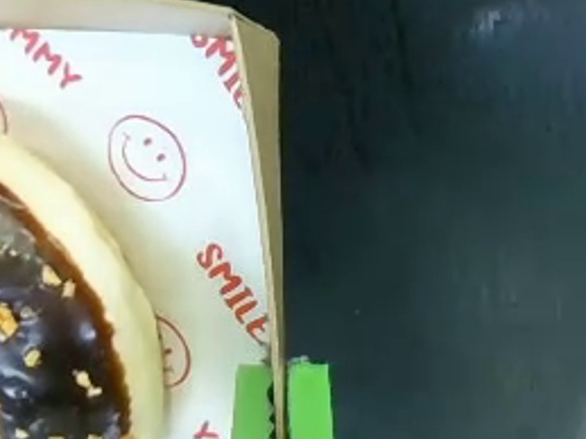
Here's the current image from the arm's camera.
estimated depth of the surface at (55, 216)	14.0cm
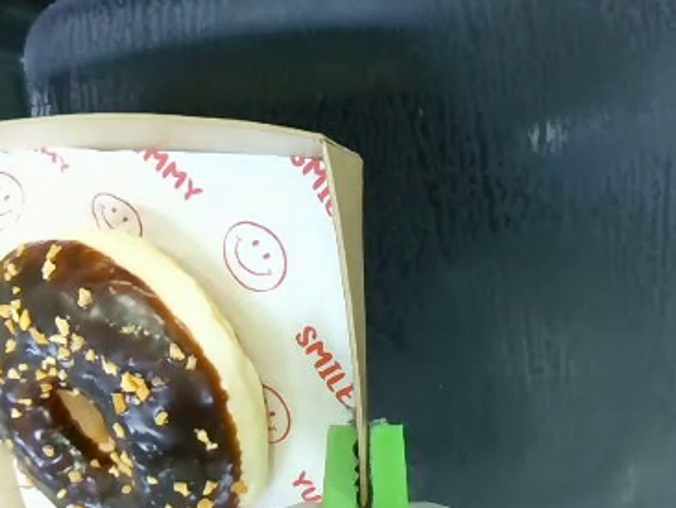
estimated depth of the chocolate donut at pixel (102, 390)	14.4cm
